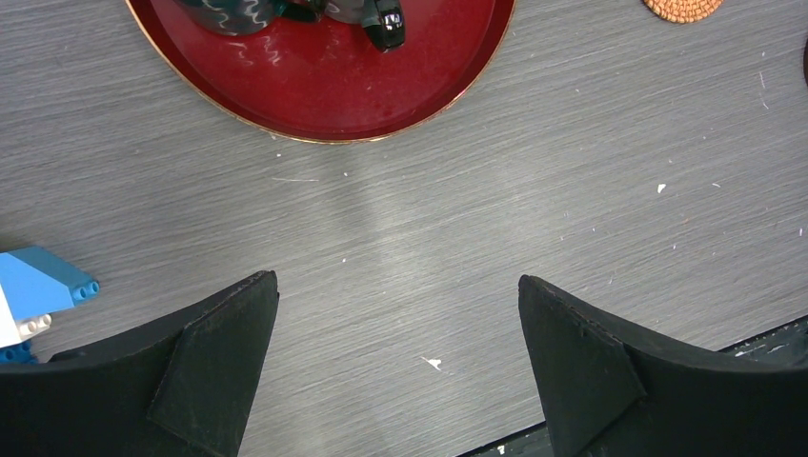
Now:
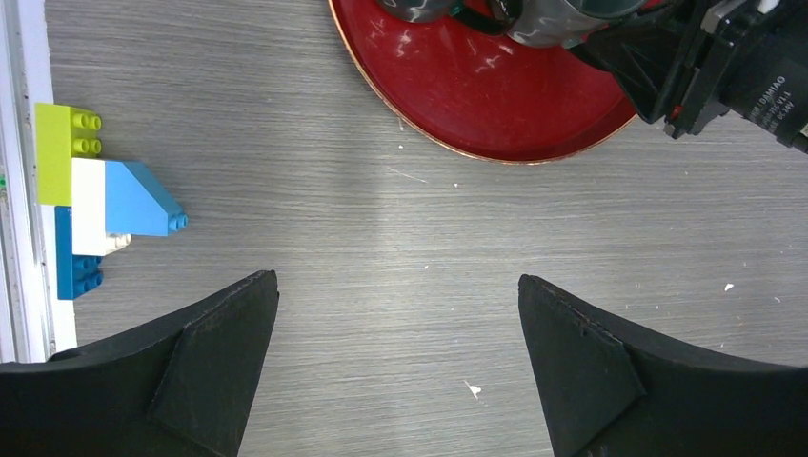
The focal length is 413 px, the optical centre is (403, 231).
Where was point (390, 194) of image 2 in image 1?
[284, 203]
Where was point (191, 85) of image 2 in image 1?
[58, 160]
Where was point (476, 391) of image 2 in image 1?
[437, 363]
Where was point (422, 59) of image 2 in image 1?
[269, 66]
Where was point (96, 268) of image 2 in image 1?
[29, 356]
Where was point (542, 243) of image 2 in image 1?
[452, 202]
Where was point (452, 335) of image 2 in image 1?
[393, 317]
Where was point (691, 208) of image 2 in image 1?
[595, 123]
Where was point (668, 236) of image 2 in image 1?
[580, 157]
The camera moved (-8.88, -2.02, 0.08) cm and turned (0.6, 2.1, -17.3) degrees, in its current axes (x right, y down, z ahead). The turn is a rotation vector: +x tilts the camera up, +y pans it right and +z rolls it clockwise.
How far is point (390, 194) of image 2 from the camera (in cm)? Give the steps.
In image 1: (284, 203)
Lens distortion: small
With the camera's turn undone = (284, 203) rotated by (-0.6, -2.1, 17.3) degrees = (281, 170)
Shift in x = 281 - 390 = -109 px
Pixels from centre = 281 - 403 = -122 px
Depth = (focal length × move right - pixels from centre × move ahead) / shift = (413 × (-8.88) - (-122) × 0.08) / (-109) = (-3667.44 - (-9.76)) / (-109) = -3657.68 / (-109) = 33.6 cm
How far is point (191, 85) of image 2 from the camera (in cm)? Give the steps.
In image 1: (58, 160)
Lens distortion: small
With the camera's turn undone = (58, 160) rotated by (-0.6, -2.1, 17.3) degrees = (70, 58)
Shift in x = 70 - 191 = -121 px
Pixels from centre = 70 - 403 = -333 px
Depth = (focal length × move right - pixels from centre × move ahead) / shift = (413 × (-8.88) - (-333) × 0.08) / (-121) = (-3667.44 - (-26.64)) / (-121) = -3640.8 / (-121) = 30.1 cm
